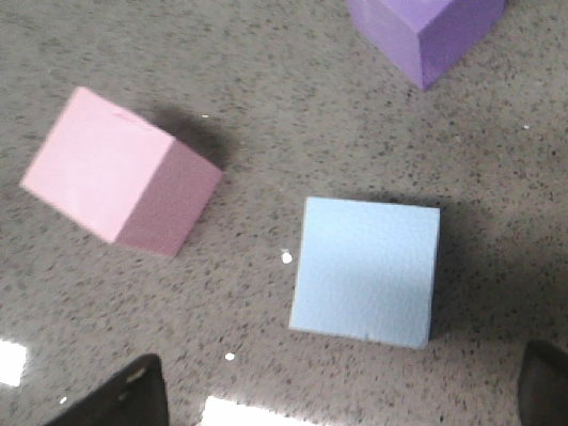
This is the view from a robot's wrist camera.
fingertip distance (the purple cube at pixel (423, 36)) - 18.3 cm
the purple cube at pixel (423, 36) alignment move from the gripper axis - 3.5 cm to the right, then 7.5 cm up
